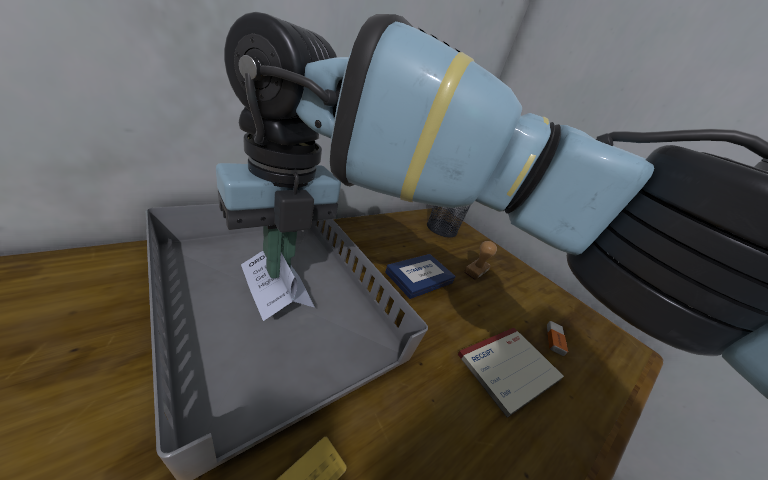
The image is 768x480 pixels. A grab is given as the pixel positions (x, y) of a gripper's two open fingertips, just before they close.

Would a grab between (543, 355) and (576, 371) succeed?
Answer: No

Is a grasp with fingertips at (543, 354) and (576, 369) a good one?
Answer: No

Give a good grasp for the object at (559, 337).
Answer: [[541, 332], [568, 345]]

